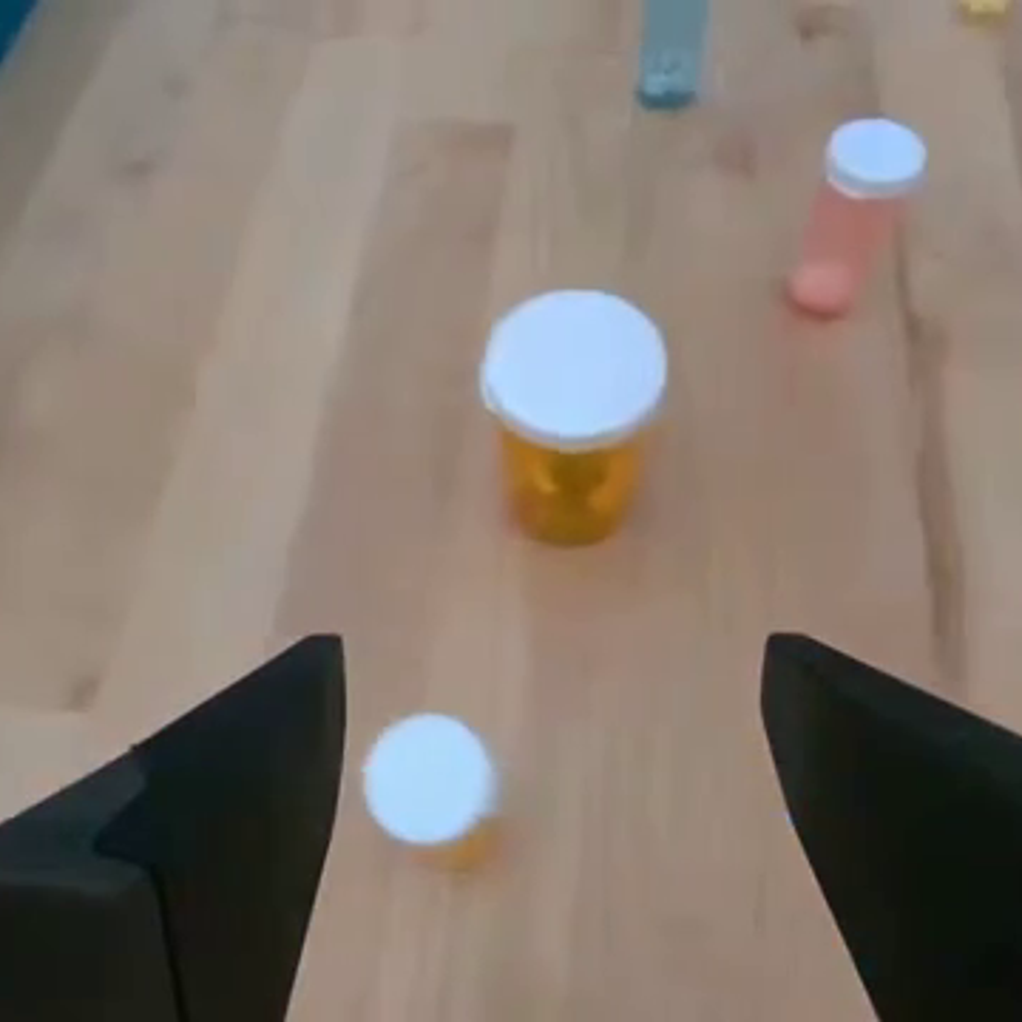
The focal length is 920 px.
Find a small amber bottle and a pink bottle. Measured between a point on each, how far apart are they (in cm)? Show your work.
Small amber bottle: pixel (430, 787), depth ~ 18.5 cm
Pink bottle: pixel (844, 211), depth ~ 26.6 cm
Gap across the image ~ 18.5 cm
Depth gap = 26.6 - 18.5 = 8.1 cm
Distance = sqrt(gap across the image**2 + depth gap**2) = sqrt(18.5**2 + 8.1**2) = 20.2 cm
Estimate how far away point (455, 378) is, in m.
0.31
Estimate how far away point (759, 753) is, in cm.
24.3
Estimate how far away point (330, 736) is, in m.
0.10
